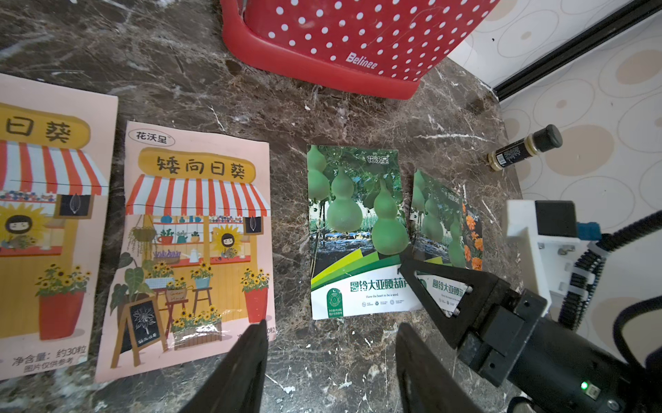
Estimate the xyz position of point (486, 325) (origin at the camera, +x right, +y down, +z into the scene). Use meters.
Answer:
(0.117, 0.082, 0.170)

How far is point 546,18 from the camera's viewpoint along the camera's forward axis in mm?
481

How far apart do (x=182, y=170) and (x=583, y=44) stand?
2.613 feet

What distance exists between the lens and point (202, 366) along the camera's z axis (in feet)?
0.566

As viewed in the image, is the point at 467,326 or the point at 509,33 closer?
the point at 467,326

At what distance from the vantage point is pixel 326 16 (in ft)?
0.679

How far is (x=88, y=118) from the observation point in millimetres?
167

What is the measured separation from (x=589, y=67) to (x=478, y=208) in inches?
16.58

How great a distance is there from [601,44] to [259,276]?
789 millimetres

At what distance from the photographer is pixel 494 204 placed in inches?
17.85

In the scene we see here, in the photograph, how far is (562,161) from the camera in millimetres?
524

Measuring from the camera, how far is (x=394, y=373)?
25.2cm

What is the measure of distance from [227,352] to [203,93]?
0.214 meters

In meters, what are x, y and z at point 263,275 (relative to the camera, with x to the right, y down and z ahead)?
(-0.057, 0.058, 0.206)

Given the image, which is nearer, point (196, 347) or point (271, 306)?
point (196, 347)

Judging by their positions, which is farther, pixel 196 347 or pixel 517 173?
pixel 517 173

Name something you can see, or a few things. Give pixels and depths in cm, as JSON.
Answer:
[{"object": "orange-flower packet", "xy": [474, 236], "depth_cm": 38.7}]

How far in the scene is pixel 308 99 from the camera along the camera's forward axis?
0.281 meters
